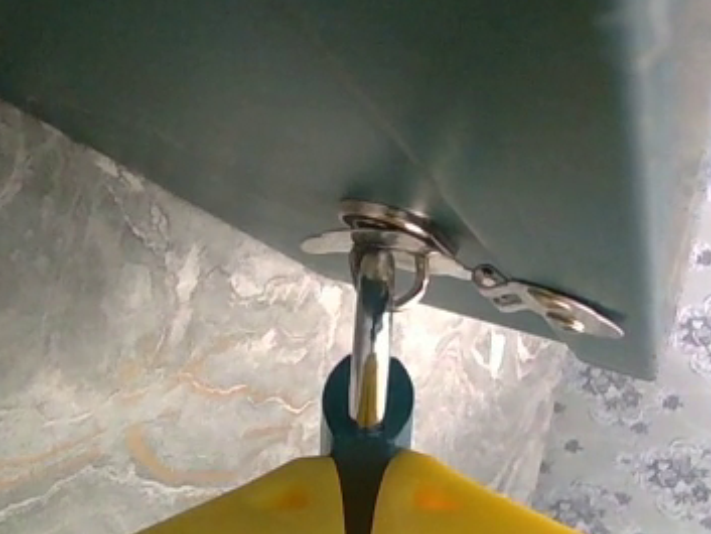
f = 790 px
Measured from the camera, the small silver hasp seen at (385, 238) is 89mm away.
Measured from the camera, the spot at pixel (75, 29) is 59mm away.
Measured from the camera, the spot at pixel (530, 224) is 75mm away.
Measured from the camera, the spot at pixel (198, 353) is 145mm away.
